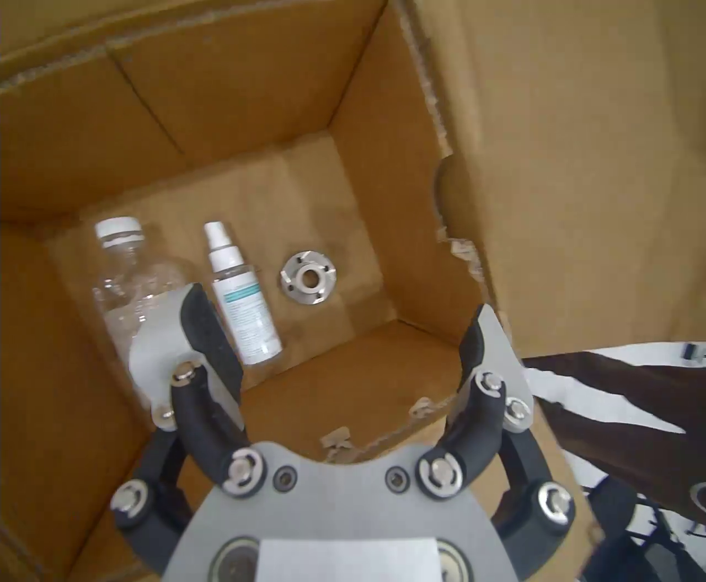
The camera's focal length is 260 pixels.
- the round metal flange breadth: 6 centimeters
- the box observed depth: 15 centimeters
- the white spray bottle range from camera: 24 centimeters
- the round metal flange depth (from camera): 28 centimeters
